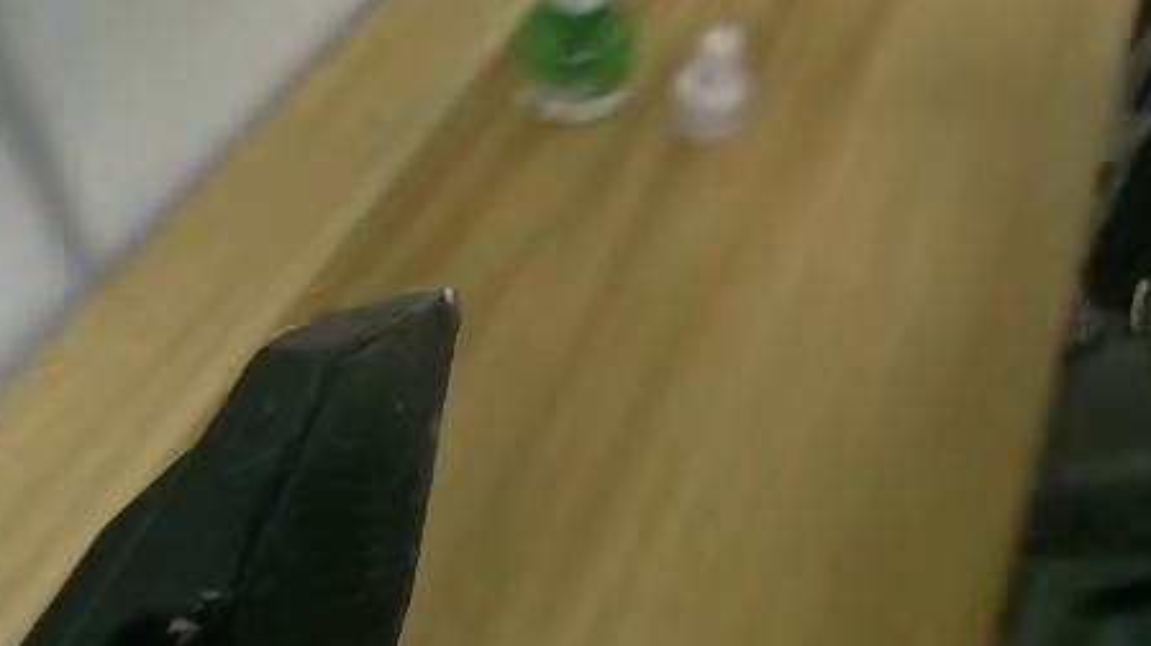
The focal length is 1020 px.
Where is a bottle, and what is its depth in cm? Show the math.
Location: (575, 44)
Opposite edges: (526, 21), (631, 21)
Apparent size = 631 − 526 = 105 px
Physical size ≈ 3.9 cm
Distance = focal length × physical size / apparent size = 1020 × 3.9 / 105 = 37.9 cm
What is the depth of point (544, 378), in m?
0.32
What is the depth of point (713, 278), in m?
0.35
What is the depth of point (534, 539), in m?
0.29
